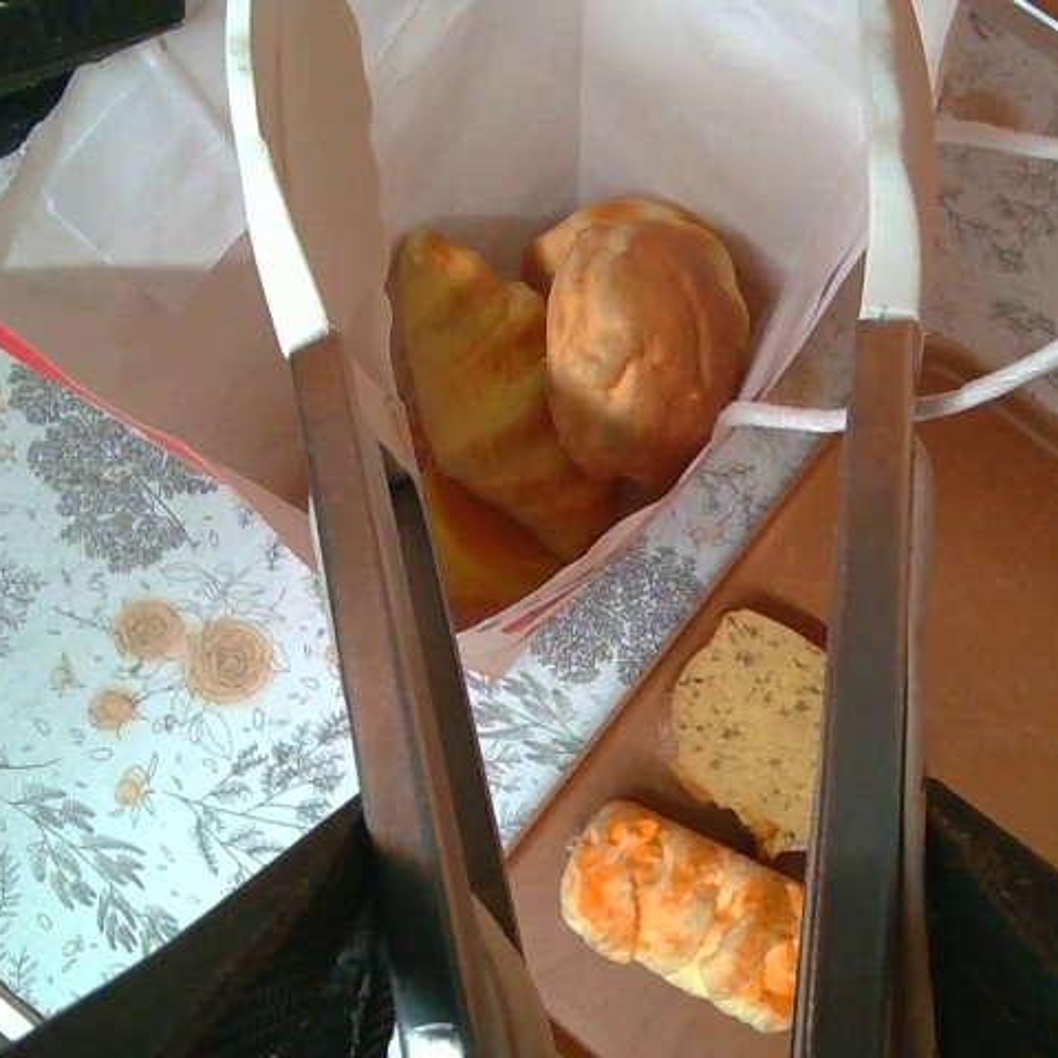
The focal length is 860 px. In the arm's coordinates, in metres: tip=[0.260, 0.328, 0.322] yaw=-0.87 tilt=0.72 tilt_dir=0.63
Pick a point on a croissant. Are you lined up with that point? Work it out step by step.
Croissant: pixel (474, 378)
Where the gripper would land if it went straight down: (600, 774)
Offset right in the image ≈ -0.046 m
Offset up in the image ≈ 0.135 m
Image right, in the arm's axes = (cos(yaw), sin(yaw)) = (cos(-0.87), sin(-0.87)) = (0.645, -0.764)
Image up, in the arm's axes = (-sin(yaw), cos(yaw)) = (0.764, 0.645)
Move = offset right × image right + offset up × image up = -0.046 × (0.645, -0.764) + 0.135 × (0.764, 0.645) = (0.073, 0.122) m
Goal = tip + move = (0.260, 0.328) + (0.073, 0.122) = (0.333, 0.450) m
Length of the move = √(0.073² + 0.122²) = 0.142 m
Lined up (within 0.02 m)? 0.142 ≥ 0.02, so no
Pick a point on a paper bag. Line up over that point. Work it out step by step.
Paper bag: pixel (583, 109)
Where the gripper would land if it went straight down: (600, 774)
Offset right in the image ≈ -0.008 m
Offset up in the image ≈ 0.238 m
Image right, in the arm's axes = (cos(yaw), sin(yaw)) = (cos(-0.87), sin(-0.87)) = (0.645, -0.764)
Image up, in the arm's axes = (-sin(yaw), cos(yaw)) = (0.764, 0.645)
Move = offset right × image right + offset up × image up = -0.008 × (0.645, -0.764) + 0.238 × (0.764, 0.645) = (0.177, 0.160) m
Goal = tip + move = (0.260, 0.328) + (0.177, 0.160) = (0.437, 0.488) m
Length of the move = √(0.177² + 0.160²) = 0.239 m
Lined up before the move (within 0.02 m)? 0.239 ≥ 0.02, so no
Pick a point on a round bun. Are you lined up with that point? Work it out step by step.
Round bun: pixel (644, 331)
Where the gripper would land if it went straight down: (600, 774)
Offset right in the image ≈ 0.012 m
Offset up in the image ≈ 0.138 m
Image right, in the arm's axes = (cos(yaw), sin(yaw)) = (cos(-0.87), sin(-0.87)) = (0.645, -0.764)
Image up, in the arm's axes = (-sin(yaw), cos(yaw)) = (0.764, 0.645)
Move = offset right × image right + offset up × image up = 0.012 × (0.645, -0.764) + 0.138 × (0.764, 0.645) = (0.113, 0.080) m
Goal = tip + move = (0.260, 0.328) + (0.113, 0.080) = (0.373, 0.408) m
Length of the move = √(0.113² + 0.080²) = 0.138 m
Lined up (within 0.02 m)? 0.138 ≥ 0.02, so no
